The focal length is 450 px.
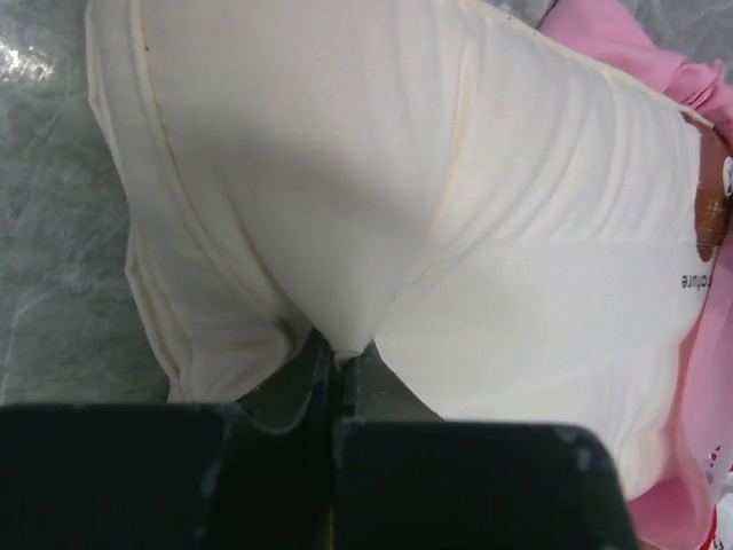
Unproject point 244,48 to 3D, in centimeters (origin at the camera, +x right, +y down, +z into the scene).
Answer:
(-3.4, -6.5, 12.6)

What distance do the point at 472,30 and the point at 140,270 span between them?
14.3 cm

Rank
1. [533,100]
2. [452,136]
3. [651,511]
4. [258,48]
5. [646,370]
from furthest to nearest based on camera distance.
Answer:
[651,511], [646,370], [533,100], [452,136], [258,48]

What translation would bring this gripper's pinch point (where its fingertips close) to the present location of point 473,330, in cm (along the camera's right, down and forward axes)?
(4.9, 0.3, 2.9)

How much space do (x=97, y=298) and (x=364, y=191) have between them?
0.344 feet

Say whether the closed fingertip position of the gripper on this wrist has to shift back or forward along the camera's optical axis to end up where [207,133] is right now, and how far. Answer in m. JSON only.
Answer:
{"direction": "back", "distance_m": 0.020}

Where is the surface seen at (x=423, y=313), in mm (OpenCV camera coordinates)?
(21, 13, 164)

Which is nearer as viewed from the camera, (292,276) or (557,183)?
(292,276)

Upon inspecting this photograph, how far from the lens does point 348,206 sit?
0.132m

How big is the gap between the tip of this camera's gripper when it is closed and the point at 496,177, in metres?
0.080

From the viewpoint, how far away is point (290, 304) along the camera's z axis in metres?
0.132

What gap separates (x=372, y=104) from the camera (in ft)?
0.436

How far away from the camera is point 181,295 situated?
14.5 centimetres

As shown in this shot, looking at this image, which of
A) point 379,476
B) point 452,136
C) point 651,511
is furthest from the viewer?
point 651,511

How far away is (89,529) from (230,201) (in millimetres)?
113

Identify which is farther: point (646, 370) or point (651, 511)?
point (651, 511)

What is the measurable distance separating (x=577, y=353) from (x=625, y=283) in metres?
0.049

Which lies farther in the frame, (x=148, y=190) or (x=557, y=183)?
(x=557, y=183)

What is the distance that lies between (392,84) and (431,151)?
0.081 feet

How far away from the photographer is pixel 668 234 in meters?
0.248

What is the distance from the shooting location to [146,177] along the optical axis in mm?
134

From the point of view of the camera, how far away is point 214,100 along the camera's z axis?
5.03 inches

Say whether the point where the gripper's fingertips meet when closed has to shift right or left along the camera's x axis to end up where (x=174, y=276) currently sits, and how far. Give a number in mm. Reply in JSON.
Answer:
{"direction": "left", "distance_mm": 55}

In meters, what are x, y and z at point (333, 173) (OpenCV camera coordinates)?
(-0.009, -0.030, 0.130)

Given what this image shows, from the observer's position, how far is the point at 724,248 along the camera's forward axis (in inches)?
10.87

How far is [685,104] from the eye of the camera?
0.869ft

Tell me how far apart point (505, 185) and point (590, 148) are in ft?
0.187
